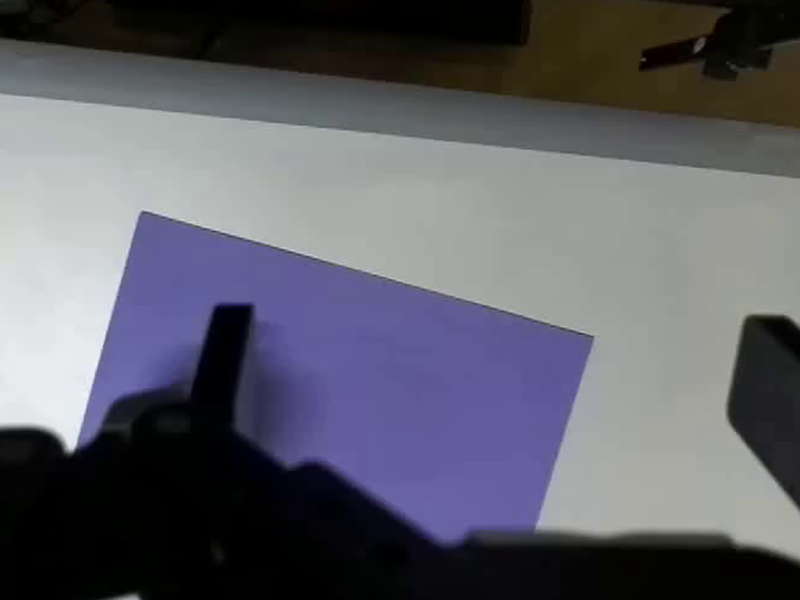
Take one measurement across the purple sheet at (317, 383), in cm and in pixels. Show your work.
Actual span ~ 32.6 cm
Edge pixels: (110, 326), (558, 450)
Span in pixels = sqrt((558 - 110)**2 + (450 - 326)**2) = 465 px
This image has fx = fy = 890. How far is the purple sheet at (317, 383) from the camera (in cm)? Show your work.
Distance from the camera = focal length * actual span / span in pixels = 890 * 32.6 / 465 = 62.4 cm
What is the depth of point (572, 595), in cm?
8.8
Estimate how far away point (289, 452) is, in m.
0.62
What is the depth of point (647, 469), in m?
0.65
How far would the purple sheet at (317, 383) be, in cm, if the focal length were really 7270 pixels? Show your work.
Distance from the camera = focal length * actual span / span in pixels = 7270 * 32.6 / 465 = 509.7 cm
